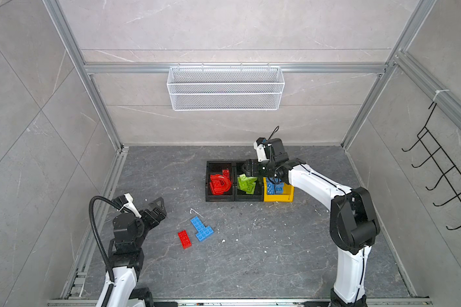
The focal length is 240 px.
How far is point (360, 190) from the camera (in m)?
0.55
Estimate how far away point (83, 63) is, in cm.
91.1
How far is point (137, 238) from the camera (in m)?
0.68
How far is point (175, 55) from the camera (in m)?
0.91
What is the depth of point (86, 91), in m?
0.99
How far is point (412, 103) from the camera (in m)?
0.85
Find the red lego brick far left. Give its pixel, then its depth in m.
(185, 240), 0.894 m
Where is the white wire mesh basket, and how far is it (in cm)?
(252, 90), 90.3 cm
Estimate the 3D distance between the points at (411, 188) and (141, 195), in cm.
105.6
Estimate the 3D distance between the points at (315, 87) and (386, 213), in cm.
60.6
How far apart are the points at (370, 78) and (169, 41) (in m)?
0.83
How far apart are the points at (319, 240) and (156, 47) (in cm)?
95.9
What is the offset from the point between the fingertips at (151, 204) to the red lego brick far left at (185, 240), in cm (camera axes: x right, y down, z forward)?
11.1, 14.2, 4.7
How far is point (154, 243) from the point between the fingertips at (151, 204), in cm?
16.9
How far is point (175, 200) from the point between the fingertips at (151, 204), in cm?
18.5
